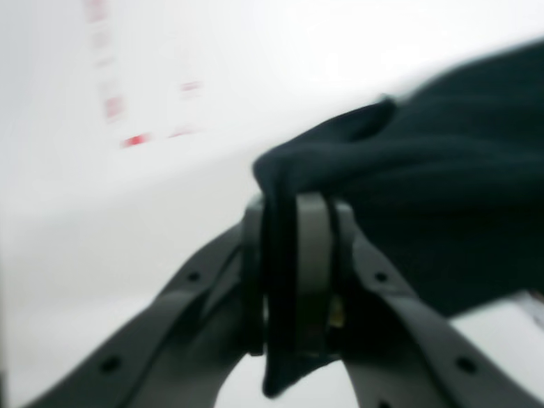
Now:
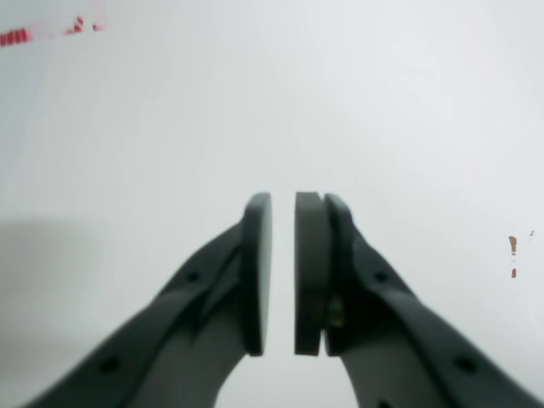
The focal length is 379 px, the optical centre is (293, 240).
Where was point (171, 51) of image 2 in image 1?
[250, 149]
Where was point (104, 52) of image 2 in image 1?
[200, 150]
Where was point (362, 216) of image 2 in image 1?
hidden
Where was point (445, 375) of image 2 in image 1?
on the gripper
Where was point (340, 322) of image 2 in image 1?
on the gripper
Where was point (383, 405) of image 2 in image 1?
on the gripper
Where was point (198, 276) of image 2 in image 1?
on the gripper
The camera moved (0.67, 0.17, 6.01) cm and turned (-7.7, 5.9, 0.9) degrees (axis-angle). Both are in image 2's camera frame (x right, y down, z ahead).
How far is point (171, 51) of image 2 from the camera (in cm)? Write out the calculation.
Same point in image 1: (250, 149)
Lens distortion: small
Without the rotation = (250, 149) rotated by (7.7, -5.9, -0.9) degrees = (205, 92)
Disparity in y = 92 - 51 = 41 px
Pixels from centre = 92 - 240 = -148 px
Depth = (focal length · move down - pixels from centre · move ahead) / disparity = (379 · 0.17 - (-148) · 6.01) / 41 = (64.43 - (-889.48)) / 41 = 953.91 / 41 = 23.3 cm
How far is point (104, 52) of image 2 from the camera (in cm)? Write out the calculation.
Same point in image 1: (200, 150)
Lens distortion: small
Without the rotation = (200, 150) rotated by (7.7, -5.9, -0.9) degrees = (150, 92)
Disparity in x = 150 - 104 = 46 px
Pixels from centre = 150 - 293 = -143 px
Depth = (focal length · move right - pixels from centre · move ahead) / disparity = (379 · 0.67 - (-143) · 6.01) / 46 = (253.93 - (-859.43)) / 46 = 1113.36 / 46 = 24.2 cm
